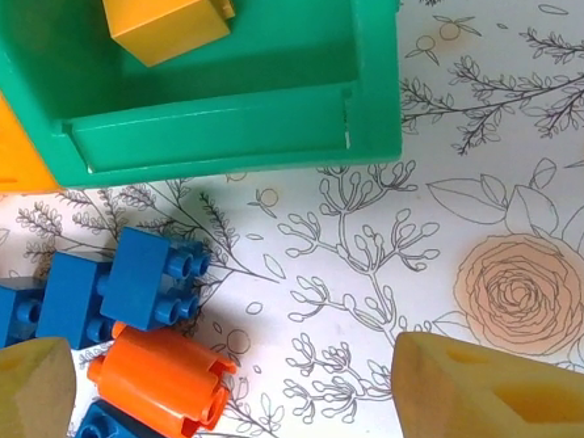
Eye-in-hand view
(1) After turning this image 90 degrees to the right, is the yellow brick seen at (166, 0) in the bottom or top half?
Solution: top
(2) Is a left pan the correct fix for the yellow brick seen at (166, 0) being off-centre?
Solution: yes
